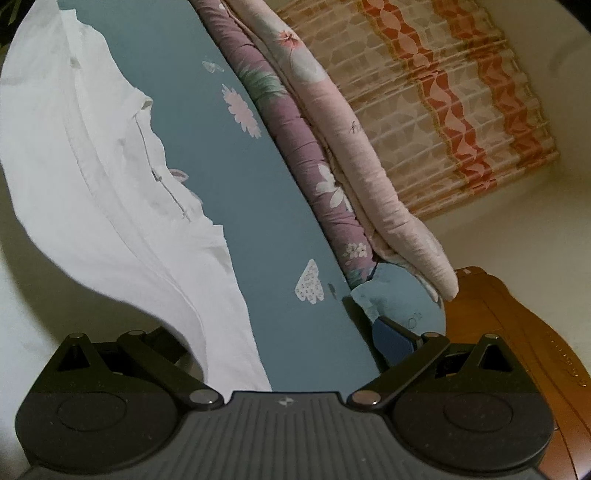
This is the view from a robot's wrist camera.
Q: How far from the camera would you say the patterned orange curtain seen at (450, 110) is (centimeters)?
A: ~171.4 cm
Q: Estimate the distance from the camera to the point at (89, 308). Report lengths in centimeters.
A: ~13.1 cm
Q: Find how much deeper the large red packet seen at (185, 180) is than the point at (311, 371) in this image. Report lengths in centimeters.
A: not found
